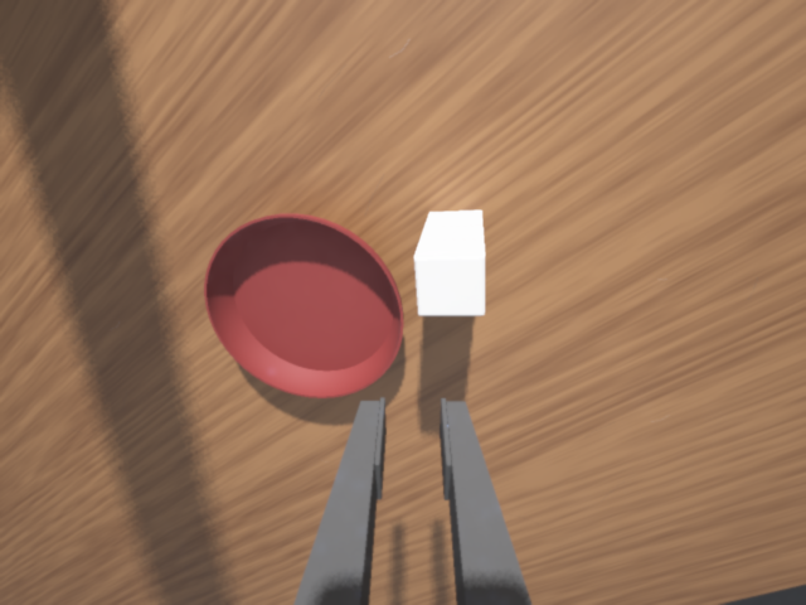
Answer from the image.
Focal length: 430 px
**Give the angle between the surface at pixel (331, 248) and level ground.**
0 degrees

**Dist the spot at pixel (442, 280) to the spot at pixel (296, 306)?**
11 cm

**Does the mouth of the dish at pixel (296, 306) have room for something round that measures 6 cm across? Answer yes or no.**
yes

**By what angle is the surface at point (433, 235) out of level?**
90 degrees

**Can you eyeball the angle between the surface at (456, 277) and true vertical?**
90 degrees

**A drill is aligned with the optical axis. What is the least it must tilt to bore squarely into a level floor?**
28 degrees

